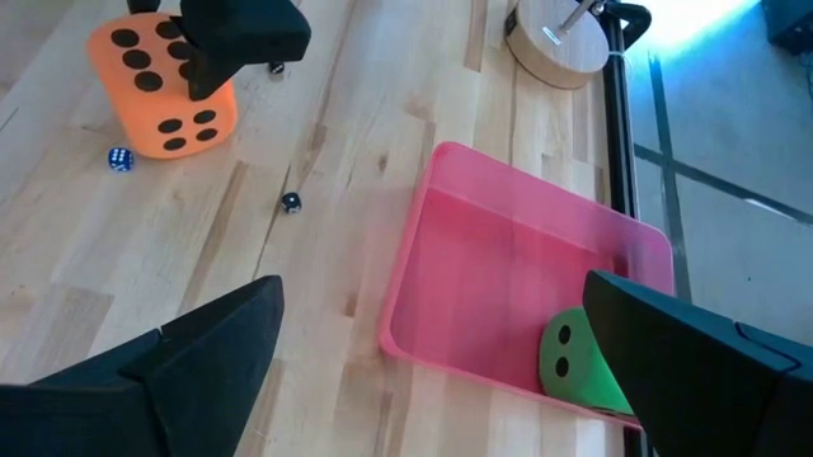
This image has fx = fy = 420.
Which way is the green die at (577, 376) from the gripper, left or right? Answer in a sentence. It's right for the green die at (577, 376).
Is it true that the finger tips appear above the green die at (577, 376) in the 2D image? Yes.
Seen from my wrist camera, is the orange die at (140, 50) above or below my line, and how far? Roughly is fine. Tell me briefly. 3 inches up in the tool frame.
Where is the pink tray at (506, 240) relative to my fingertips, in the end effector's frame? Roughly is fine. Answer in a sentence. Go 4 inches to the right, 4 inches down and 12 inches forward.
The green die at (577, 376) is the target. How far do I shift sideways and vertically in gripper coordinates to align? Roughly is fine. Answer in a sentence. To line the gripper up with the green die at (577, 376) in its own frame, it should move 5 inches to the right and 7 inches down.
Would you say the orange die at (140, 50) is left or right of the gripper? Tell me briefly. Left, judging by the image.
